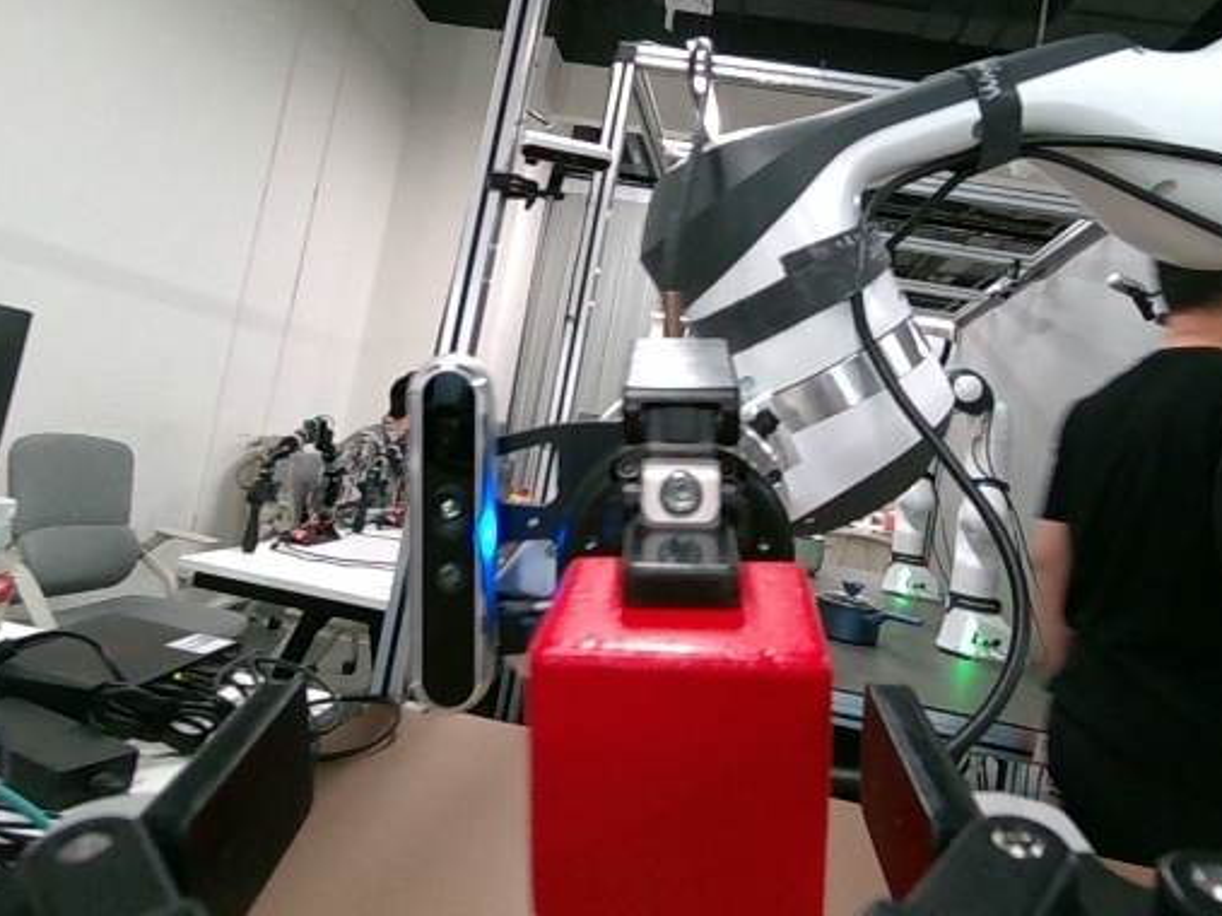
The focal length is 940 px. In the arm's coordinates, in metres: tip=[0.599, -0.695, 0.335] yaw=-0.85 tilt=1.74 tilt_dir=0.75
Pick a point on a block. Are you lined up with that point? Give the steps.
Block: at (678, 748)
Where the gripper would land, going straight down: (590, 701)
Offset right in the picture ~ 0.016 m
Offset up in the picture ~ -0.015 m
Picture right, in the arm's axes = (cos(yaw), sin(yaw)) = (cos(-0.85), sin(-0.85)) = (0.660, -0.751)
Picture up, in the arm's axes = (-sin(yaw), cos(yaw)) = (0.751, 0.660)
Move = offset right * picture right + offset up * picture up = 0.016 * (0.660, -0.751) + (-0.015) * (0.751, 0.660) = (-0.001, -0.022) m
Target = tip + move = (0.599, -0.695) + (-0.001, -0.022) = (0.598, -0.717) m
Distance to move = sqrt((-0.001)**2 + (-0.022)**2) = 0.022 m
Lined up (within 0.02 m)? 0.022 >= 0.02, so no
